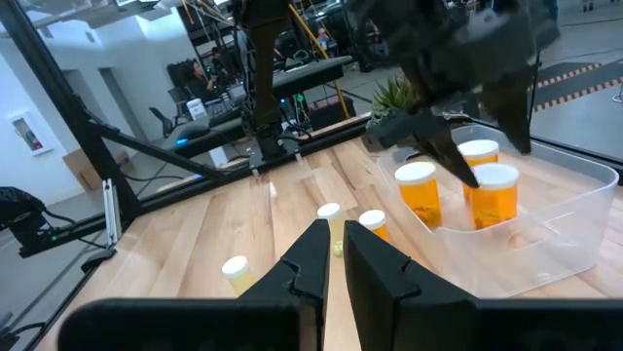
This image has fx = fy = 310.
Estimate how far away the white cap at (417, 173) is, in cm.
35.0
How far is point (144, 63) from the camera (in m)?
4.573
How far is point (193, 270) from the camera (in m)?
0.458
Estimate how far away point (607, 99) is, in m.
2.420
